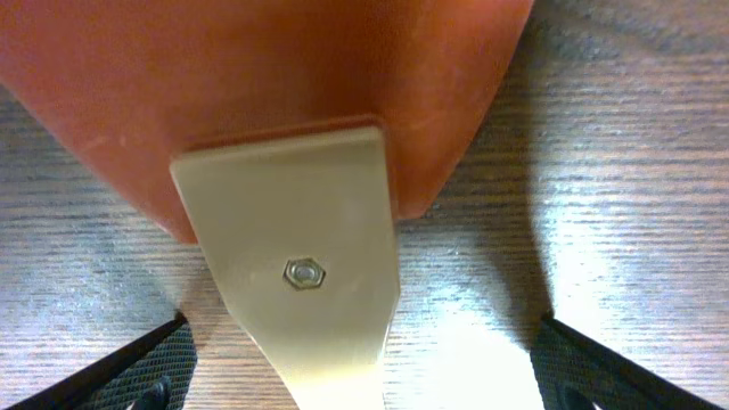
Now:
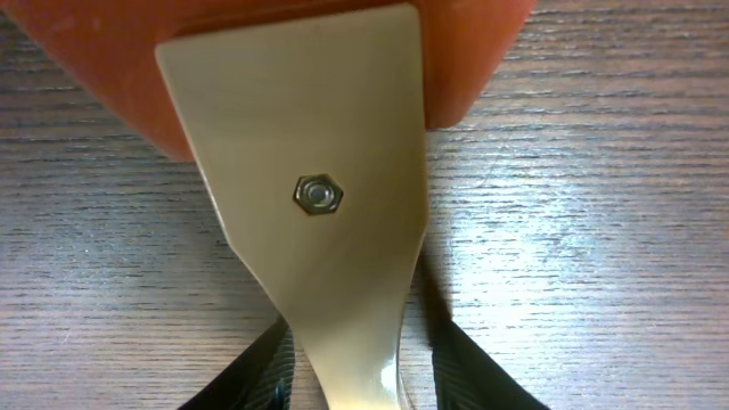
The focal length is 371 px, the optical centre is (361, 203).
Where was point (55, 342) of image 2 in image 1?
hidden
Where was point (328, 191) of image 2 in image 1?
[313, 271]
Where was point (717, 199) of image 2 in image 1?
[662, 263]
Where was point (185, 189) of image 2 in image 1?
[190, 256]
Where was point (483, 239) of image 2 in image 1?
[457, 297]
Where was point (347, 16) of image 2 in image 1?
[325, 141]
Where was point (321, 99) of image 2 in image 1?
[305, 203]
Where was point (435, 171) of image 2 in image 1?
[410, 241]
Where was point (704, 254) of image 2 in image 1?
[658, 309]
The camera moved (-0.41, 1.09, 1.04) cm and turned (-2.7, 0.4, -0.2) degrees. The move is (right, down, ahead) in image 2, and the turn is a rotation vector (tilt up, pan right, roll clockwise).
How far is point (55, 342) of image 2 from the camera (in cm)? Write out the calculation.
In image 1: hidden, so can't triangulate
Depth ≈ 9.6 cm
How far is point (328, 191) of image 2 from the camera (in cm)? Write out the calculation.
In image 1: (313, 271)
Lens distortion: small
With the camera's turn undone = (313, 271) rotated by (2.7, -0.4, 0.2) degrees = (311, 253)
Disparity in y = 253 − 191 = 62 px
Pixels from centre = 253 − 203 = 50 px
Depth = (focal length × move down − pixels from centre × move ahead) / disparity = (371 × 1.09 − 50 × 1.04) / 62 = (404.39 − 52) / 62 = 352.39 / 62 = 5.7 cm
